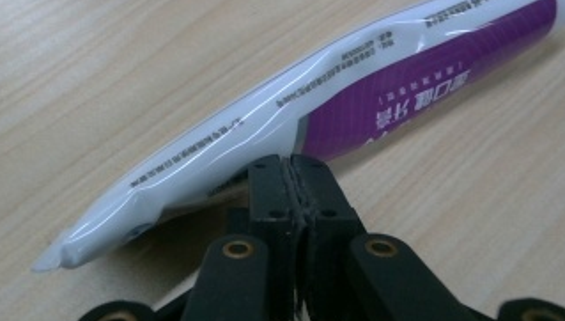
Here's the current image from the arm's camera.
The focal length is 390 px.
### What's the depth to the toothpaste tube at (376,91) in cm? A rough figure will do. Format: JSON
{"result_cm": 10}

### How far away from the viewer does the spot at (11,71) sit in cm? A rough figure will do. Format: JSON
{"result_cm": 15}

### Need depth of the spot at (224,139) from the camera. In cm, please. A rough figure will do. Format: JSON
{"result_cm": 9}

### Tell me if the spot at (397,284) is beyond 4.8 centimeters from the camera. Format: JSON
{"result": true}

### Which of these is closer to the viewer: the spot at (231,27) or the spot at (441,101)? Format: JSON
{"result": "spot at (441,101)"}

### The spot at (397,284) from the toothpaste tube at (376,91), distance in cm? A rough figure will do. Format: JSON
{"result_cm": 6}

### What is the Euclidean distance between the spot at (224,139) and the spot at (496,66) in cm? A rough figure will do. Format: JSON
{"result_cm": 10}

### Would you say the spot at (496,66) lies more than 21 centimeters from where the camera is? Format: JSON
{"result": false}

